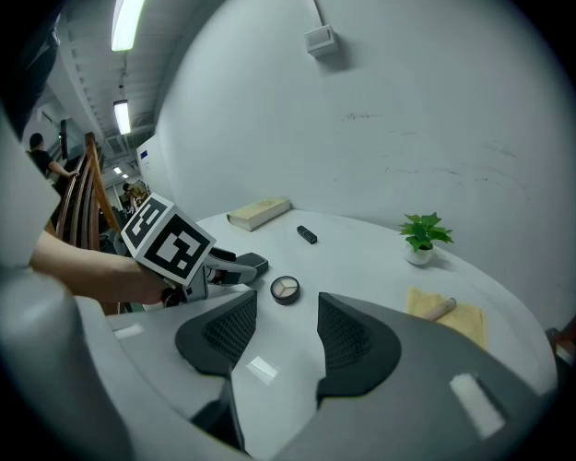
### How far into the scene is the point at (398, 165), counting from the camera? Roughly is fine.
The camera is separated from the point at (398, 165) by 30 centimetres.

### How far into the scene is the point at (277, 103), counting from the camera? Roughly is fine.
The camera is separated from the point at (277, 103) by 41 centimetres.

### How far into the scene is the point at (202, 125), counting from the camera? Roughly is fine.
The camera is separated from the point at (202, 125) by 74 centimetres.

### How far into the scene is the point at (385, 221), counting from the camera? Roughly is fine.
The camera is separated from the point at (385, 221) by 38 centimetres.

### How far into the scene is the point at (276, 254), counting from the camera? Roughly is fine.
The camera is separated from the point at (276, 254) by 34 centimetres.

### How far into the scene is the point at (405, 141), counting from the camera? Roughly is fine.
The camera is separated from the point at (405, 141) by 26 centimetres.

